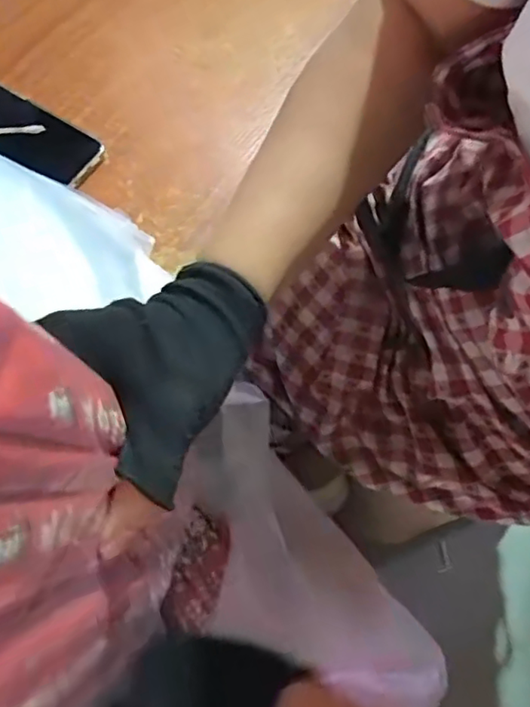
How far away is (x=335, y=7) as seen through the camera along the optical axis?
1.792 feet

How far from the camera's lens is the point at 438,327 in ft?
1.33

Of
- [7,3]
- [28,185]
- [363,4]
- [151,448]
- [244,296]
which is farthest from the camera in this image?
[7,3]

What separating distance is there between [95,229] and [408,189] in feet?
0.75

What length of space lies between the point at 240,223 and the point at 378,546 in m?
0.64

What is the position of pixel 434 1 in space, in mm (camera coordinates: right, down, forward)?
(85, -180, 289)

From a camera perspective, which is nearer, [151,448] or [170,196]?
[151,448]

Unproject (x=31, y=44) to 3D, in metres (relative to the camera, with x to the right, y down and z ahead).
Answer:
(-0.217, -0.287, 0.488)

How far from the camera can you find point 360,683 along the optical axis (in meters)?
0.55

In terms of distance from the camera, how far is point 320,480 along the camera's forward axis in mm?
746

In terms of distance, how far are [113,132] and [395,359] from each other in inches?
11.42

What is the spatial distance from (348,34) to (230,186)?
168mm

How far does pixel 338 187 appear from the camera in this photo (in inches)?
11.83

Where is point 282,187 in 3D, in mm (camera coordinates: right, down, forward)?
(8, -87, 295)

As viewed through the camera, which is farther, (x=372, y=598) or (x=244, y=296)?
(x=372, y=598)

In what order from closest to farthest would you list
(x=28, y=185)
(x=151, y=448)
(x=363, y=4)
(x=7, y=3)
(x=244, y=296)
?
1. (x=151, y=448)
2. (x=244, y=296)
3. (x=363, y=4)
4. (x=28, y=185)
5. (x=7, y=3)

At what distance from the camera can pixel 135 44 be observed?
50.3 centimetres

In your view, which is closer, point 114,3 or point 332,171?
point 332,171

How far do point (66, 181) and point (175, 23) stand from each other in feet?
0.70

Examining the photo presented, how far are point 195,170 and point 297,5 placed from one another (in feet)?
0.74

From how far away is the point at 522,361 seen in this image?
272 mm

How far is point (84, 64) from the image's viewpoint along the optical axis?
19.26 inches

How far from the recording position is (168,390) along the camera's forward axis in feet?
0.78
